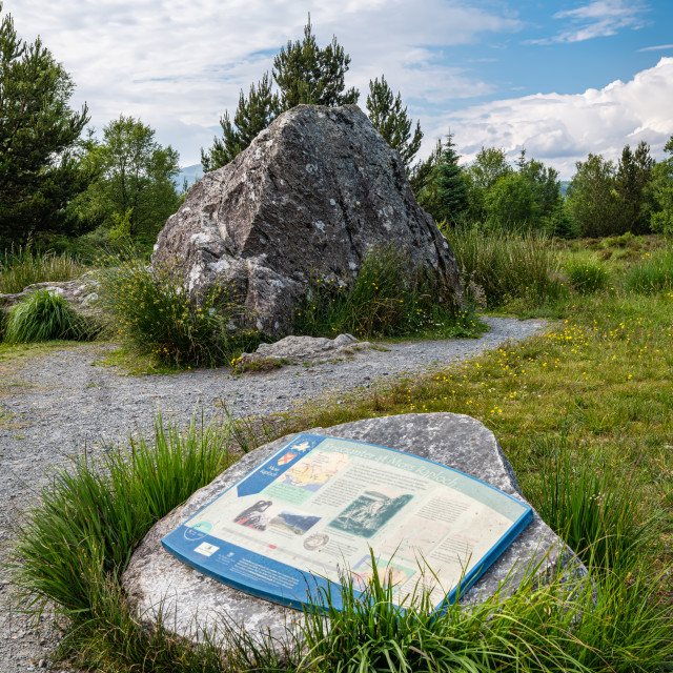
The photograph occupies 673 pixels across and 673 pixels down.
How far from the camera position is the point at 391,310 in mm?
7711

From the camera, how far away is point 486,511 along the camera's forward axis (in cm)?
202

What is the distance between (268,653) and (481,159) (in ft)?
194

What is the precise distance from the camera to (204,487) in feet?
8.05

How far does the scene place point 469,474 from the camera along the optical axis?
2.34 meters

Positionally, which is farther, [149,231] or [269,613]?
[149,231]

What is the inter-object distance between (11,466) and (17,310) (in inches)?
224

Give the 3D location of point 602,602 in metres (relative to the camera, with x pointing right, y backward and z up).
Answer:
(0.75, -1.68, -0.75)

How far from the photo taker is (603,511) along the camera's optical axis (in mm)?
2199

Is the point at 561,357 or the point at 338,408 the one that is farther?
the point at 561,357

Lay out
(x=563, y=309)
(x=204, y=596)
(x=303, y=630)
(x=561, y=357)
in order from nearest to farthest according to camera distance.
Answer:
(x=303, y=630), (x=204, y=596), (x=561, y=357), (x=563, y=309)

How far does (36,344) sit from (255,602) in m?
7.45

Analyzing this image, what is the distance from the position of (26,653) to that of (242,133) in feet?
81.4

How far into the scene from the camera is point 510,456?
339cm

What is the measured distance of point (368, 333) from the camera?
24.6 ft

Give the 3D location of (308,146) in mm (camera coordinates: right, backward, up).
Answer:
(-365, -7809, 2486)

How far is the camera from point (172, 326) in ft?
21.0

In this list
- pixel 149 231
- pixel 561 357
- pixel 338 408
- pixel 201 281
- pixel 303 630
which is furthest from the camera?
pixel 149 231

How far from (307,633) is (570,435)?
2.62 metres

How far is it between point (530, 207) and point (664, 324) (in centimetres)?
4130

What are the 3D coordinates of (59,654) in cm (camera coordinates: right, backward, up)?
(-93, -200, -107)

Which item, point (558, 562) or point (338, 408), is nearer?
point (558, 562)

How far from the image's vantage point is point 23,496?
3201 millimetres
